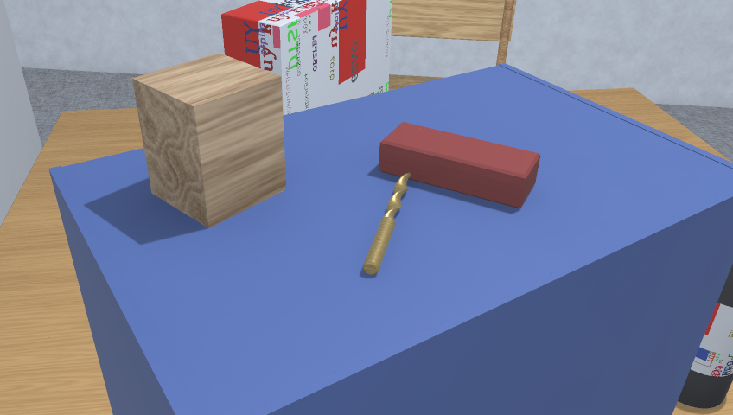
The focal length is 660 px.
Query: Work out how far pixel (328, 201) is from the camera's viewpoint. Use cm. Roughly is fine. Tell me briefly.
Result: 32 cm or so.
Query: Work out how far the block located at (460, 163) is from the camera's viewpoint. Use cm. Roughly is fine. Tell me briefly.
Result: 32 cm or so.
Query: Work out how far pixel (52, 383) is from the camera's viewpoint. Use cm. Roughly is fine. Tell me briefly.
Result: 59 cm or so.
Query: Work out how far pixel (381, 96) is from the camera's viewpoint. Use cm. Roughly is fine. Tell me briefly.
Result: 43 cm or so.
